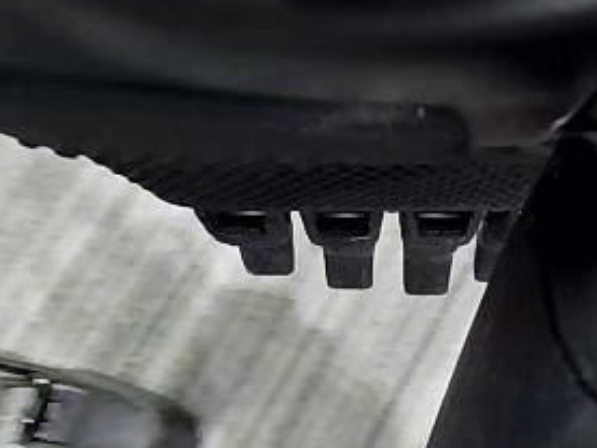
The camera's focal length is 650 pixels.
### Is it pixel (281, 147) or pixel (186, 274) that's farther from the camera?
pixel (186, 274)

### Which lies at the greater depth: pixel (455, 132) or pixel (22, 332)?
pixel (22, 332)

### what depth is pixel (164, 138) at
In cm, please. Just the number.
7.1

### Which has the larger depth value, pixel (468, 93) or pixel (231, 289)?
pixel (231, 289)

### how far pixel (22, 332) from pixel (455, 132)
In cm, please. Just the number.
52.4

